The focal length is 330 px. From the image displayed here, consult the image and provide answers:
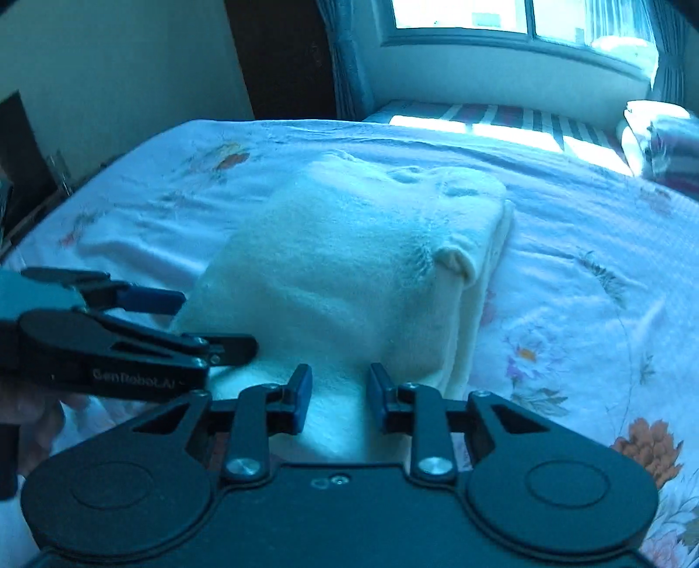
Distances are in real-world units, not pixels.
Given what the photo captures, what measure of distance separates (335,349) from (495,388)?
3.89 inches

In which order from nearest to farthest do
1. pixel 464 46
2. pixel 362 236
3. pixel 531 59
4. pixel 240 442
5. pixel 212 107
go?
pixel 240 442
pixel 362 236
pixel 531 59
pixel 464 46
pixel 212 107

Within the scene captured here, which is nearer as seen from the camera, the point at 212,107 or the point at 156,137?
the point at 156,137

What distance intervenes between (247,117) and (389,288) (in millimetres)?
2791

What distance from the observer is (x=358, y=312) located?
0.19m

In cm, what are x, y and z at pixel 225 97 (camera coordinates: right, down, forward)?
(-94.1, -160.9, 213.2)

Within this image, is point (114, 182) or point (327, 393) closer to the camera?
point (327, 393)

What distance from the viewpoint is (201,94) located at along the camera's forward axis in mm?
1955

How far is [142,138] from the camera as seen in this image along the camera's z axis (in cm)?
173.8

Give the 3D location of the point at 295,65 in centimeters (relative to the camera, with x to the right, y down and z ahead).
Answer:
(-33.8, -164.4, 186.7)

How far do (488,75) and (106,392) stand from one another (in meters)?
2.03

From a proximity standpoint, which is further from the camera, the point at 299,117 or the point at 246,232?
the point at 299,117

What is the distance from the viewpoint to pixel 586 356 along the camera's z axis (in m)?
0.17

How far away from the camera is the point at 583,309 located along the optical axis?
0.20m

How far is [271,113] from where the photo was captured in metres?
2.27

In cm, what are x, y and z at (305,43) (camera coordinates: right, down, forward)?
(-25.1, -171.5, 169.6)

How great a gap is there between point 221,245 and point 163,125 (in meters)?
2.22

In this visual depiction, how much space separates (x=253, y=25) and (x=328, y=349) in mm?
2650

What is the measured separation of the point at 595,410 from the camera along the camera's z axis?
14.8 cm

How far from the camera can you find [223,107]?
84.92 inches

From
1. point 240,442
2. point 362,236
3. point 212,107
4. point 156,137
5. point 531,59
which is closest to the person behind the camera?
point 240,442

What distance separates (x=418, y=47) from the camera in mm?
1448

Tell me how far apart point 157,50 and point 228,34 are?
0.64 m
